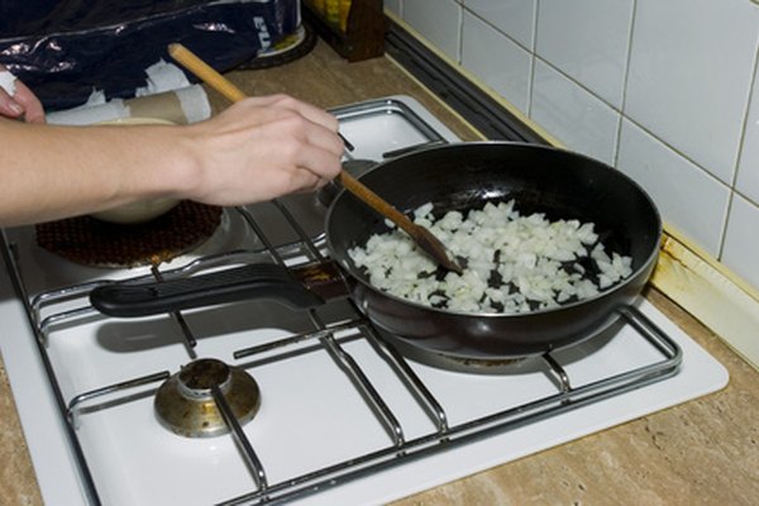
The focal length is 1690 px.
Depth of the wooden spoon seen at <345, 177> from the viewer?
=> 1312 mm
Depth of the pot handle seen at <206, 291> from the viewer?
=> 1257 mm
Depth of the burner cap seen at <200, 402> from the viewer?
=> 1271 mm
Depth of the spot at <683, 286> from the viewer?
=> 1381 mm
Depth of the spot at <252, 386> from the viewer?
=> 1294 mm
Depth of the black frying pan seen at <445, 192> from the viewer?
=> 1464 mm
